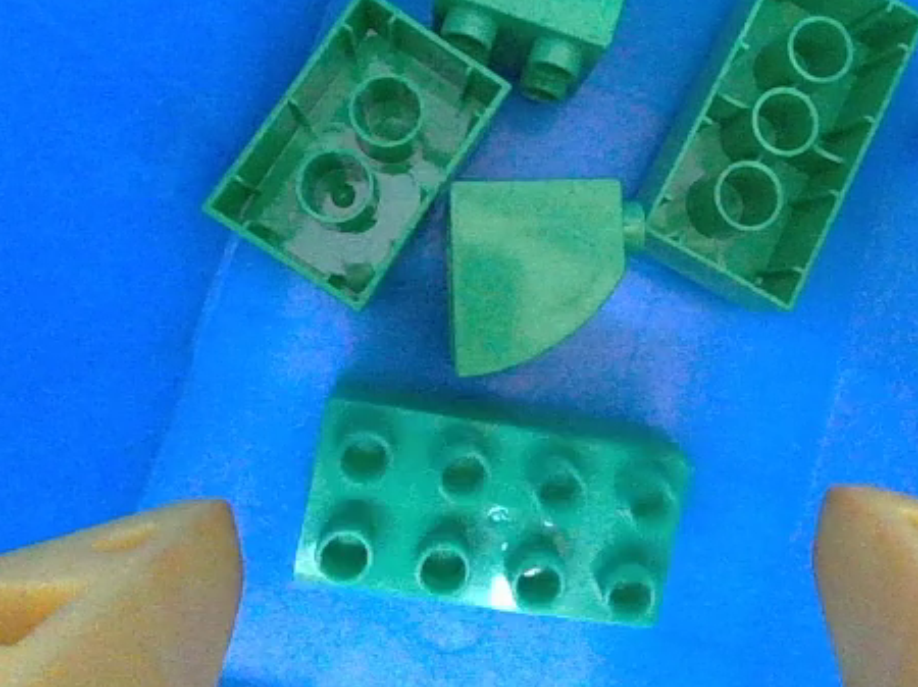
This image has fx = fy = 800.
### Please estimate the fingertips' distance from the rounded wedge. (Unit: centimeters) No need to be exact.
Close to 5cm.

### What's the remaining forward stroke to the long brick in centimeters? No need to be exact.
About 3cm along the axis.

